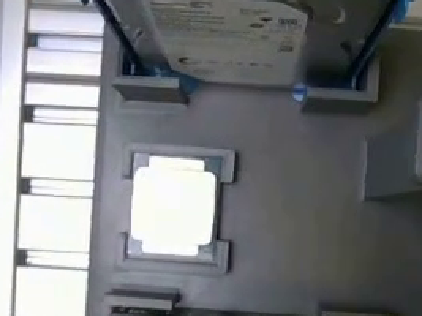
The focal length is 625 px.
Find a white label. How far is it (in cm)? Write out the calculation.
Location: (223, 21)
Endpoints: (149, 32), (305, 47)
Size in the image = sqrt((305 - 149)^2 + (47 - 32)^2) = 157 px
Physical size: about 6.3 cm
Distance = focal length * physical size / size in the image = 625 * 6.3 / 157 = 25.1 cm
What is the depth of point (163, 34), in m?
0.249
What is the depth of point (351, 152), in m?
0.326
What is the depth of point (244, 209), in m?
0.329
